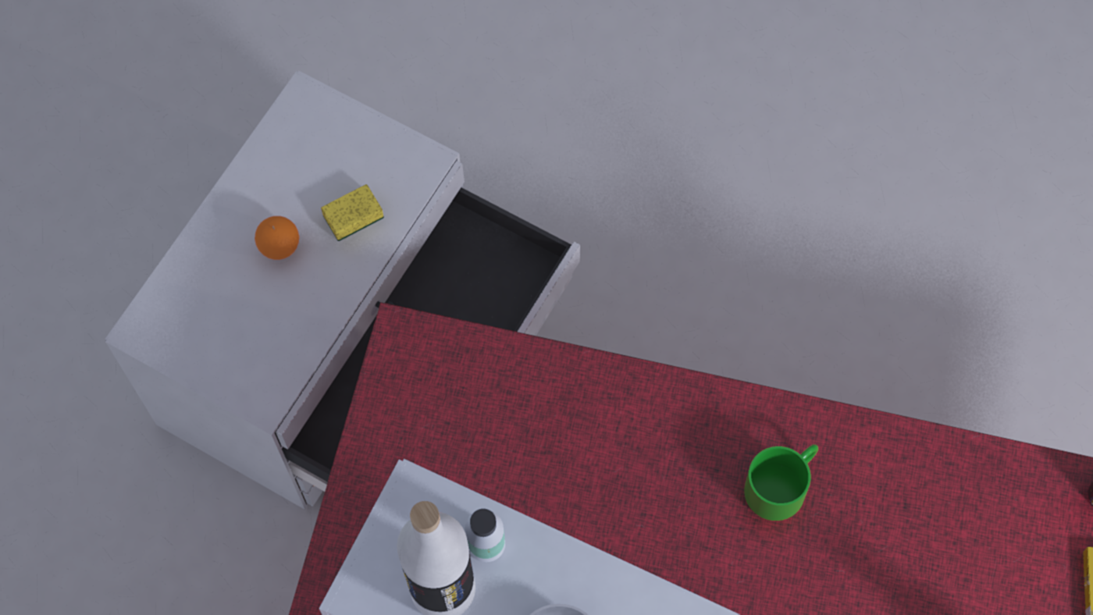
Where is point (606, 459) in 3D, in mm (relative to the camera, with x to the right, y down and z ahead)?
(87, 221, 2788)

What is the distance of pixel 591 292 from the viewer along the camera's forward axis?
354.3cm

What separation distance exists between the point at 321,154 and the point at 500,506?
1.103 m

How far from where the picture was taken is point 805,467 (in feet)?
8.889

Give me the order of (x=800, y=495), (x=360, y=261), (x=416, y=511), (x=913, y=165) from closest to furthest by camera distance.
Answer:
1. (x=416, y=511)
2. (x=800, y=495)
3. (x=360, y=261)
4. (x=913, y=165)

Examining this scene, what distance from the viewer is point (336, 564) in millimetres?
2733

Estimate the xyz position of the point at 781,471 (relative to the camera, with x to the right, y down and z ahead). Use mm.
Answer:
(341, 237, 2774)

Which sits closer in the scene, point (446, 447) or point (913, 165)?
point (446, 447)

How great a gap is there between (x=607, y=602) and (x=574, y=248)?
1.098 m

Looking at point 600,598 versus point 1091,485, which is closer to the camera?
point 600,598

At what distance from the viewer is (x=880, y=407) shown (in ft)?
11.316

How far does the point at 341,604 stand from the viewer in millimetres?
2228

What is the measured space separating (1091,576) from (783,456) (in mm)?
460

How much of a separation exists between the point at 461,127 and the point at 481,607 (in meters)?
1.615

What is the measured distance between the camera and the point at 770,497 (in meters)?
2.759

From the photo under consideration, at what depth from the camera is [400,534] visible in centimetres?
206.0

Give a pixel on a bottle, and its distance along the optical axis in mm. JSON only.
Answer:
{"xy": [436, 561], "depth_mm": 2027}

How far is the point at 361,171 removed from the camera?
10.466 feet
